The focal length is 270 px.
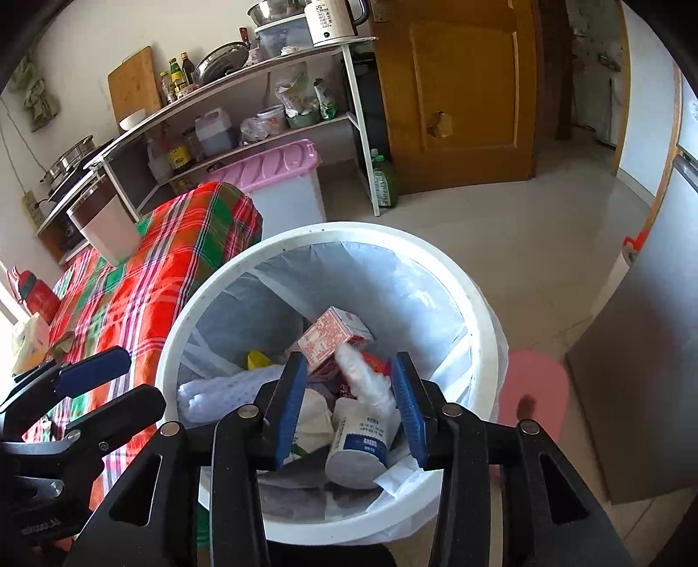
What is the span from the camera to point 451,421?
7.1cm

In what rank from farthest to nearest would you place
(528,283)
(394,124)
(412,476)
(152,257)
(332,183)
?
1. (332,183)
2. (394,124)
3. (528,283)
4. (152,257)
5. (412,476)

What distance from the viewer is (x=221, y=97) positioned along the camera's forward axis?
89.3cm

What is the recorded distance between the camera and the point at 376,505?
10.5cm

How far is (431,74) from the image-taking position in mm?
742

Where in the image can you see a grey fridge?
[633, 392]

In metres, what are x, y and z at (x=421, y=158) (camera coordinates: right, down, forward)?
(0.319, -0.584, 1.025)

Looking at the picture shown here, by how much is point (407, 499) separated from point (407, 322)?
0.512 feet

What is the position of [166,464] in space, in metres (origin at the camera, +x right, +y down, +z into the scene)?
(-0.049, 0.046, 0.049)

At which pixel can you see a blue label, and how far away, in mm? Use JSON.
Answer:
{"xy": [360, 440], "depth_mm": 181}

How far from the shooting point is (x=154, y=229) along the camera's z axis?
0.344 metres

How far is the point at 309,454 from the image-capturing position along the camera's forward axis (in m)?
0.215

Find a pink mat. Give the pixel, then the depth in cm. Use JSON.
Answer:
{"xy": [535, 388], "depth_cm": 39.6}

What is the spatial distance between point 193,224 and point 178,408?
262mm

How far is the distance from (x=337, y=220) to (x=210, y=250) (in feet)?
2.747

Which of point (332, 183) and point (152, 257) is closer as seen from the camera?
point (152, 257)

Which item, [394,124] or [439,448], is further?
[394,124]

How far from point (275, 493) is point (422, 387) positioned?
0.143 meters

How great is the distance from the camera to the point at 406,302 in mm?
228

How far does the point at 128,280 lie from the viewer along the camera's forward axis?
0.267m
